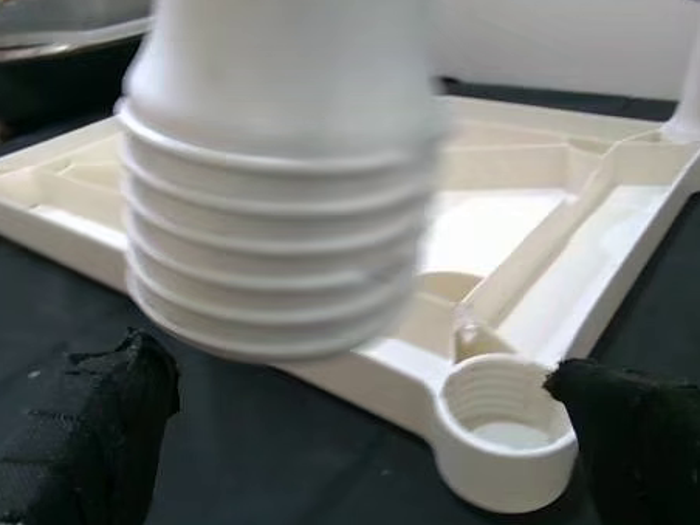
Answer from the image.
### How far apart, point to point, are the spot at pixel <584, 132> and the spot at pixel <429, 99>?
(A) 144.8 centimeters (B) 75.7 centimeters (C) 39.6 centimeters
C

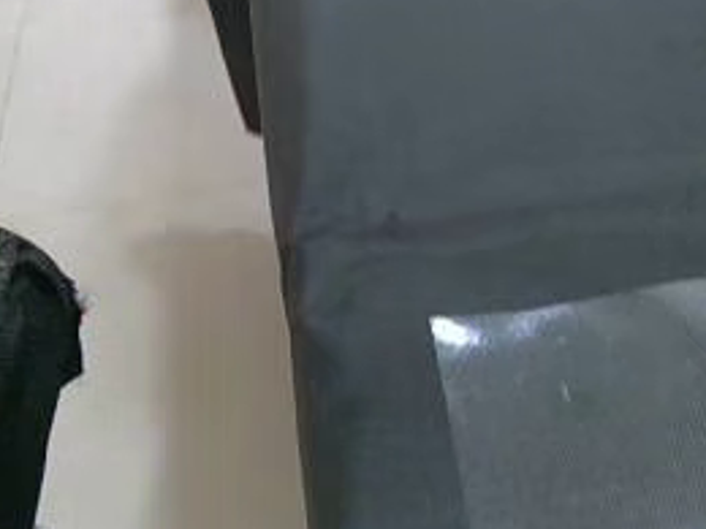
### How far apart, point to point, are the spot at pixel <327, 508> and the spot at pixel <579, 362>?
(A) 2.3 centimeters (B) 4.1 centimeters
B

